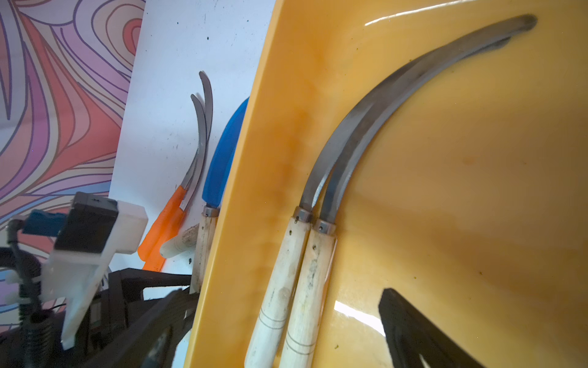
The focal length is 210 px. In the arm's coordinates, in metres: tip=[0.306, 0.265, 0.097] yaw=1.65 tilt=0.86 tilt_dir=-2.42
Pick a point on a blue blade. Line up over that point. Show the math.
Blue blade: at (217, 177)
Spot straight below the gripper: (343, 272)
Error right in the picture ≈ -0.139 m
Error up in the picture ≈ 0.082 m
Picture right, in the arm's axes = (cos(yaw), sin(yaw)) = (cos(1.65), sin(1.65)) = (-0.079, 0.997)
Picture up, in the arm's axes = (-sin(yaw), cos(yaw)) = (-0.997, -0.079)
Move = error right · picture right + error up · picture up = -0.139 · (-0.079, 0.997) + 0.082 · (-0.997, -0.079) = (-0.071, -0.145) m
Goal = tip + move = (0.306, 0.265) + (-0.071, -0.145) = (0.235, 0.120) m
Distance to move = √((-0.071)² + (-0.145)²) = 0.161 m
Already lined up (within 0.02 m)? 0.161 ≥ 0.02, so no
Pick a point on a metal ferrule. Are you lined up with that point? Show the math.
Metal ferrule: at (325, 228)
Spot straight below the gripper: (343, 272)
Error right in the picture ≈ -0.005 m
Error up in the picture ≈ 0.030 m
Picture right, in the arm's axes = (cos(yaw), sin(yaw)) = (cos(1.65), sin(1.65)) = (-0.079, 0.997)
Picture up, in the arm's axes = (-sin(yaw), cos(yaw)) = (-0.997, -0.079)
Move = error right · picture right + error up · picture up = -0.005 · (-0.079, 0.997) + 0.030 · (-0.997, -0.079) = (-0.030, -0.007) m
Goal = tip + move = (0.306, 0.265) + (-0.030, -0.007) = (0.276, 0.258) m
Distance to move = √((-0.030)² + (-0.007)²) = 0.031 m
Lined up (within 0.02 m)? 0.031 ≥ 0.02, so no
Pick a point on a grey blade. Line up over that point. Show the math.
Grey blade: at (488, 39)
Spot straight below the gripper: (343, 272)
Error right in the picture ≈ 0.094 m
Error up in the picture ≈ 0.128 m
Picture right, in the arm's axes = (cos(yaw), sin(yaw)) = (cos(1.65), sin(1.65)) = (-0.079, 0.997)
Picture up, in the arm's axes = (-sin(yaw), cos(yaw)) = (-0.997, -0.079)
Move = error right · picture right + error up · picture up = 0.094 · (-0.079, 0.997) + 0.128 · (-0.997, -0.079) = (-0.135, 0.084) m
Goal = tip + move = (0.306, 0.265) + (-0.135, 0.084) = (0.171, 0.349) m
Distance to move = √((-0.135)² + 0.084²) = 0.159 m
Already lined up (within 0.02 m)? 0.159 ≥ 0.02, so no
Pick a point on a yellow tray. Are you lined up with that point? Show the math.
Yellow tray: at (462, 228)
Spot straight below the gripper: (343, 272)
Error right in the picture ≈ 0.074 m
Error up in the picture ≈ 0.031 m
Picture right, in the arm's axes = (cos(yaw), sin(yaw)) = (cos(1.65), sin(1.65)) = (-0.079, 0.997)
Picture up, in the arm's axes = (-sin(yaw), cos(yaw)) = (-0.997, -0.079)
Move = error right · picture right + error up · picture up = 0.074 · (-0.079, 0.997) + 0.031 · (-0.997, -0.079) = (-0.037, 0.071) m
Goal = tip + move = (0.306, 0.265) + (-0.037, 0.071) = (0.269, 0.336) m
Distance to move = √((-0.037)² + 0.071²) = 0.080 m
Lined up (within 0.02 m)? 0.080 ≥ 0.02, so no
